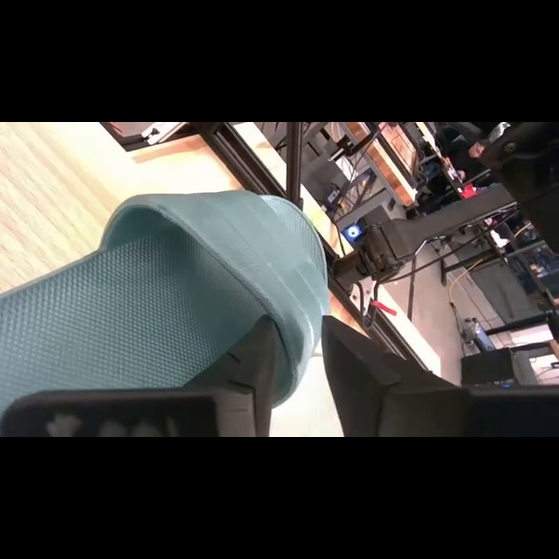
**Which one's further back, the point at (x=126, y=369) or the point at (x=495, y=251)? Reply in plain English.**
The point at (x=495, y=251) is the more distant one.

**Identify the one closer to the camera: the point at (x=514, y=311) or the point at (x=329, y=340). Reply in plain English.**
It looks like the point at (x=329, y=340) is nearer.

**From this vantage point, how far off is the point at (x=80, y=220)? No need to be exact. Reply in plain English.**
The point at (x=80, y=220) sits about 15cm away.

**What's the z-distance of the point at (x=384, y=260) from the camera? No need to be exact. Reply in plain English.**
Close to 45cm.

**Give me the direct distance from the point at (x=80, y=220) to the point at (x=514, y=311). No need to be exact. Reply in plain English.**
The distance is about 552cm.

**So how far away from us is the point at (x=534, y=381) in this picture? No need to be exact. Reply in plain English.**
About 304cm from the camera.

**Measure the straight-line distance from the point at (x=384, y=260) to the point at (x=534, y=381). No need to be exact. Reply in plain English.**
My estimate is 384cm.

